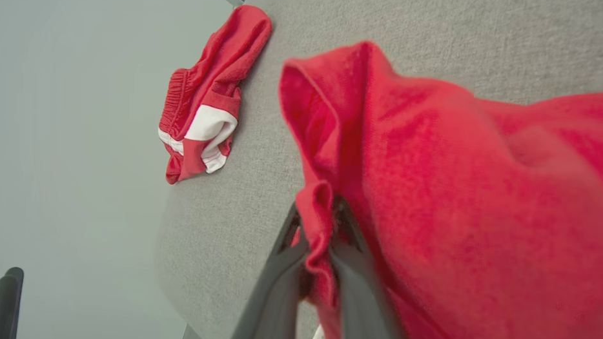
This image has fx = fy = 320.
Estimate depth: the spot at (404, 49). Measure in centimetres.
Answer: 20.3
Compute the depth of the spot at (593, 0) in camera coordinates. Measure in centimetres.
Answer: 13.2
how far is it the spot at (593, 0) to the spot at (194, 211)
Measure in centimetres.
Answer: 35.8
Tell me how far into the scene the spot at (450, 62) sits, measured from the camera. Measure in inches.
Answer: 6.9
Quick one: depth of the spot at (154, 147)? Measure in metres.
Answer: 0.798
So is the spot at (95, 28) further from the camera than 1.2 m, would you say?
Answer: no
